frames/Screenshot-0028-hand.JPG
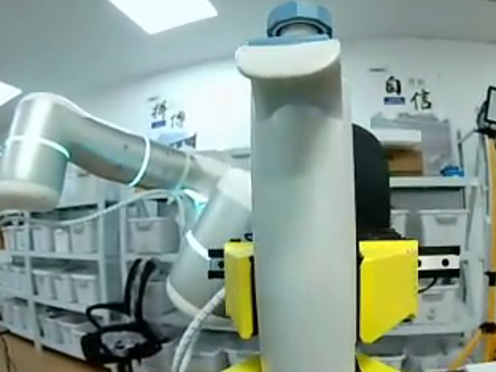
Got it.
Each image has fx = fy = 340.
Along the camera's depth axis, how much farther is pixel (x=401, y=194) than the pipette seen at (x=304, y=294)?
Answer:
6.6 feet farther.
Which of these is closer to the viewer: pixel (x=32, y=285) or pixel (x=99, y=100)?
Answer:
Looks like pixel (x=32, y=285).
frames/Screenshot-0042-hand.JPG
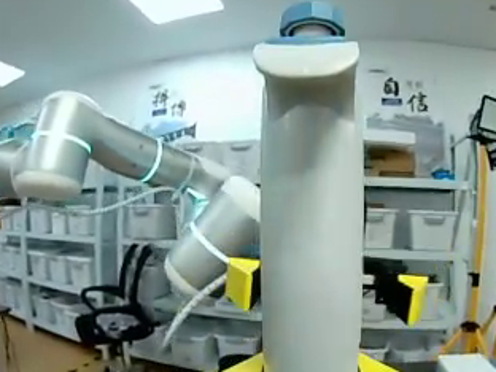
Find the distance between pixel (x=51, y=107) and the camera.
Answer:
Close to 1.7 feet.
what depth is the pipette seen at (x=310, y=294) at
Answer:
I'd say 0.2 feet.
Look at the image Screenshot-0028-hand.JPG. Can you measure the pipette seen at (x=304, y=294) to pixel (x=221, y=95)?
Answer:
Close to 9.2 feet.
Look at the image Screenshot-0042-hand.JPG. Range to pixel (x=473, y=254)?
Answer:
The camera is 5.0 feet from pixel (x=473, y=254).
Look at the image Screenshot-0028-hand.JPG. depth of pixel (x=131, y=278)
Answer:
Looks like 6.6 feet.
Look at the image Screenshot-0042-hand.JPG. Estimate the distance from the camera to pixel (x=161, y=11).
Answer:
7.4 feet, roughly.
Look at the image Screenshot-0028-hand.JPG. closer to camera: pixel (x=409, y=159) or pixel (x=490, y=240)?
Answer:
It looks like pixel (x=490, y=240) is nearer.
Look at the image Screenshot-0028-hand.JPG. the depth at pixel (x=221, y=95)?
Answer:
Estimated at 9.1 feet.
